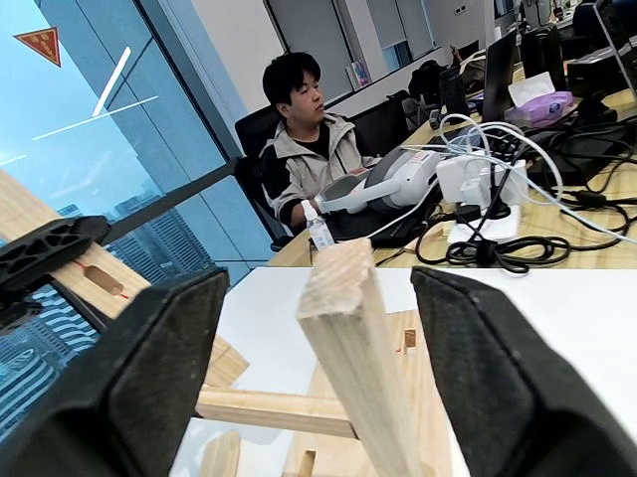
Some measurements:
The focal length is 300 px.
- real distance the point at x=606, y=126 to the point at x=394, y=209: 16.9 in
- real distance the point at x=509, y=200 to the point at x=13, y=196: 22.6 in
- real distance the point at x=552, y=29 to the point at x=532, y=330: 44.6 in
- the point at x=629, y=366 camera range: 9.5 in
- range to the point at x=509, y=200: 18.6 in
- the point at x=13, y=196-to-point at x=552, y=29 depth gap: 23.3 in
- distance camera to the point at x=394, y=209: 25.3 in
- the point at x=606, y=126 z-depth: 22.8 in
